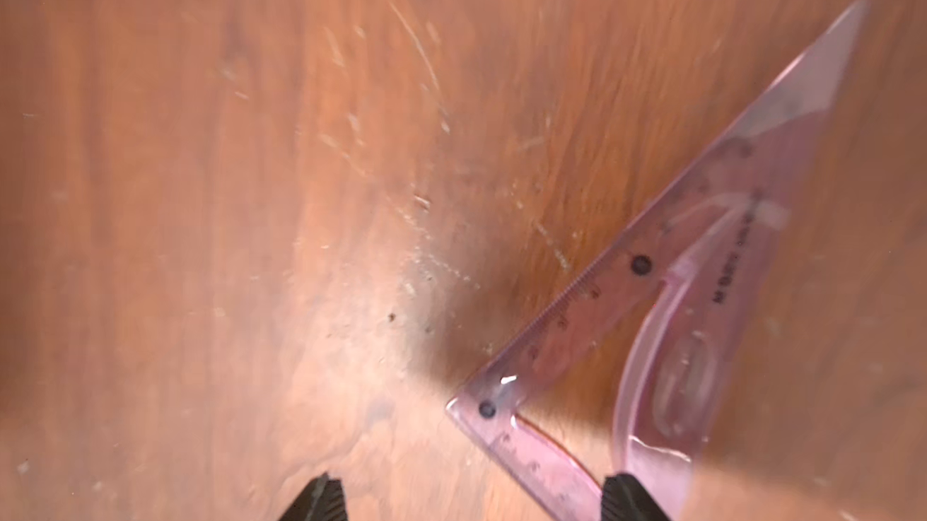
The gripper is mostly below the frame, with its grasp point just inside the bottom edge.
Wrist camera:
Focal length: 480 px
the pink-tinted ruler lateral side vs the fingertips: right
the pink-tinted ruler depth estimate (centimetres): 10.0
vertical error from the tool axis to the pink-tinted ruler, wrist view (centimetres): up 3.9
